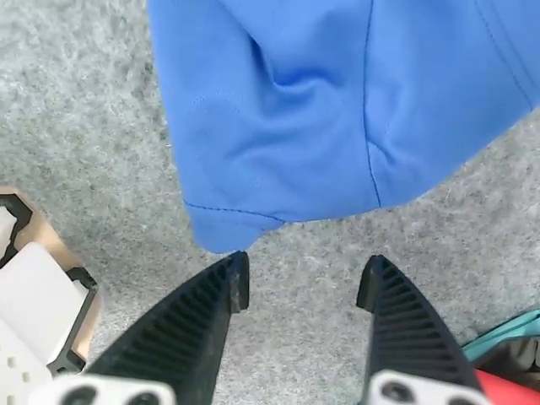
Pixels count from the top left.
The distance between the lens and the spot at x=182, y=384 is 82 mm.
Taking depth into account, the spot at x=481, y=140 and the spot at x=51, y=171 are 222 mm apart.
distance from the spot at x=415, y=184 to the spot at x=16, y=84 is roughly 202 mm
The spot at x=90, y=66 has a depth from the camera of 175 mm.
